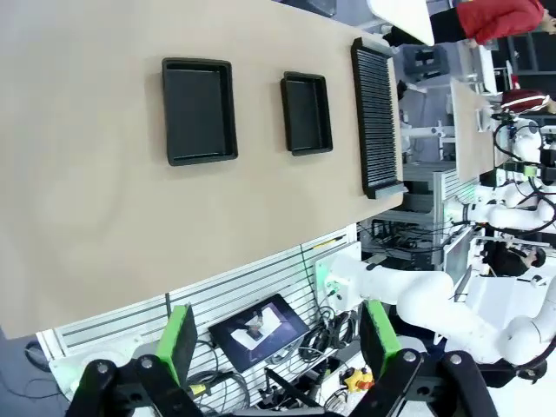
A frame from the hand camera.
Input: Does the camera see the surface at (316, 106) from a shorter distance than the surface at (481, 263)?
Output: yes
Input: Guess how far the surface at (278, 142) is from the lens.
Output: It's 0.681 m away.
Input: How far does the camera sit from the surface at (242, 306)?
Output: 0.832 m from the camera.
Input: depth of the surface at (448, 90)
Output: The surface at (448, 90) sits about 3.495 m away.
